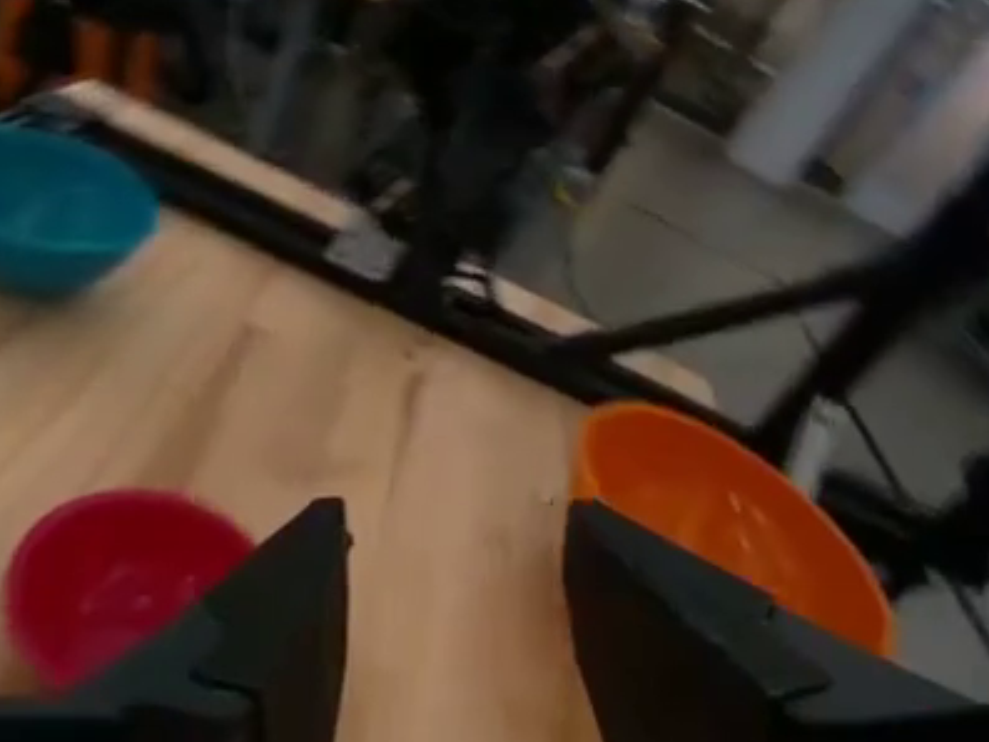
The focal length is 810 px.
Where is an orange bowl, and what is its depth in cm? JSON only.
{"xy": [661, 466], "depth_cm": 58.7}
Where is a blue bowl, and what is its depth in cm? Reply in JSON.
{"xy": [41, 205], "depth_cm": 58.6}
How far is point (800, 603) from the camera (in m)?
0.53
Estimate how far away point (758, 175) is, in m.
5.15
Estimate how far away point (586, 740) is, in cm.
45.6
